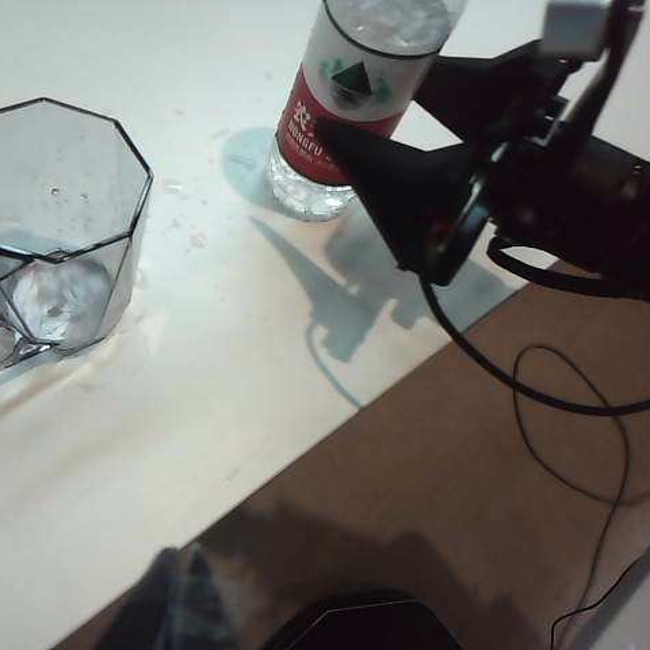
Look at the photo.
What's the sideways correction so the jaws line up with the bottle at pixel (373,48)? Use cm.
Looks like 6.7 centimeters right.
Tool tip moves 50 centimeters along its heading. Still short of the bottle afterwards? Answer yes or no.
No
Find how much the bottle is above or below the end effector axis, per the wrist camera. Use cm.
You need 5.4 centimeters up.
